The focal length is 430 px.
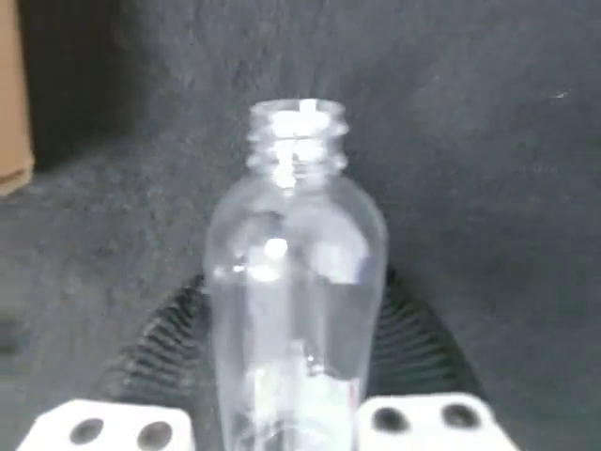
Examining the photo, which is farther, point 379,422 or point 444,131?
point 444,131

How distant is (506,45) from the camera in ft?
0.399

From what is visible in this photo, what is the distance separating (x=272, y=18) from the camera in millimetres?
119

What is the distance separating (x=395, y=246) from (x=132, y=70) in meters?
0.097

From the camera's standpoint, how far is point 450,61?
0.403ft

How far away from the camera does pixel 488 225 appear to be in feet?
0.456

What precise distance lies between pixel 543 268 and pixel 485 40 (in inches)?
3.00

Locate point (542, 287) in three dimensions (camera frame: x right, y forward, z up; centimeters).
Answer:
(8.5, 14.6, -2.2)

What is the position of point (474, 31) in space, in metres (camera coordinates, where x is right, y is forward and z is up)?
(0.051, 0.120, 0.054)

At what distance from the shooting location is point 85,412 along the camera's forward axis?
0.078 m

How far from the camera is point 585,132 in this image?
0.424ft

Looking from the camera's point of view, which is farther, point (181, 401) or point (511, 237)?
point (511, 237)

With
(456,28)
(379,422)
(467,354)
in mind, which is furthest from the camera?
(467,354)

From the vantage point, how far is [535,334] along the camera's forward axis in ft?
0.501

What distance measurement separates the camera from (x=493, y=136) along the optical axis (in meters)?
0.130

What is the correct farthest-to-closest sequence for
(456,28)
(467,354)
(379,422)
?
(467,354) > (456,28) > (379,422)

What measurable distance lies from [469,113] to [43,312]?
0.156 m

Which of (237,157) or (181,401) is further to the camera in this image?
(237,157)

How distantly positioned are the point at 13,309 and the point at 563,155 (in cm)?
18.9

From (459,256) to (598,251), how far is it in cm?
4.6

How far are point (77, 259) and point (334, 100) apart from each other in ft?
0.326

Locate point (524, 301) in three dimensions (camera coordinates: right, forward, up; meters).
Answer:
(0.080, 0.148, -0.027)

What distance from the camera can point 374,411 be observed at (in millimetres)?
78
